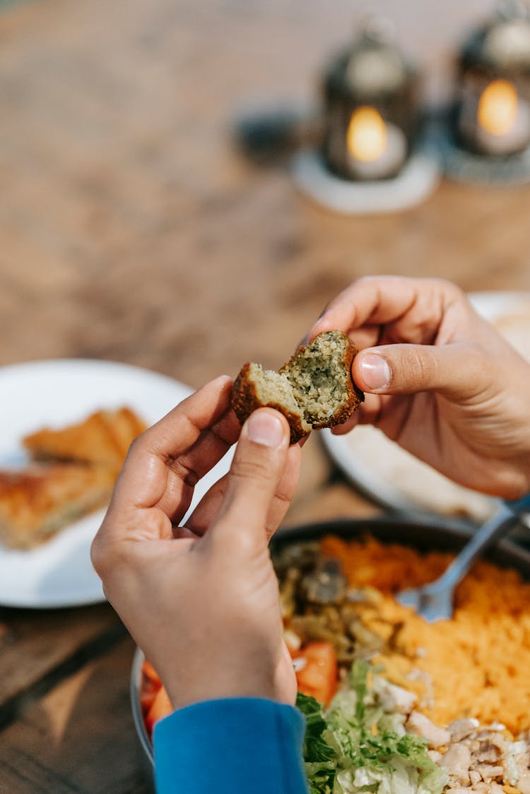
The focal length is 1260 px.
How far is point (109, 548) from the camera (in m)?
0.574
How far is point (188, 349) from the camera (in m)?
0.893
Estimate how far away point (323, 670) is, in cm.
63.9
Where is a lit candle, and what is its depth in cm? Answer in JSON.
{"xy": [374, 145], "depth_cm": 104.8}
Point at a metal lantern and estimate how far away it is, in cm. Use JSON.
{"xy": [370, 109], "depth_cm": 102.3}
